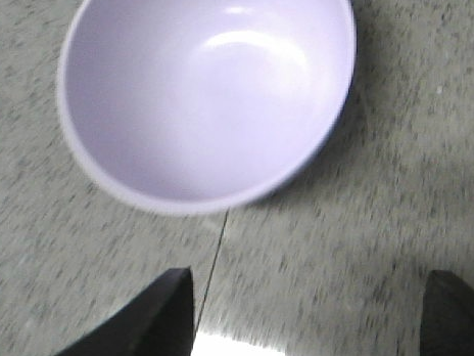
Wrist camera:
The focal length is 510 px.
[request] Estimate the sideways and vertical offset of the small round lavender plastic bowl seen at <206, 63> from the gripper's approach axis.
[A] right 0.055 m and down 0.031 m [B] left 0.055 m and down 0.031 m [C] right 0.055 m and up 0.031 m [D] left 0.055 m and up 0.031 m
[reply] [D] left 0.055 m and up 0.031 m
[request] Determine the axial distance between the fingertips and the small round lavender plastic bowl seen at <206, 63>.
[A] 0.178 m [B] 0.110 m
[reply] [A] 0.178 m
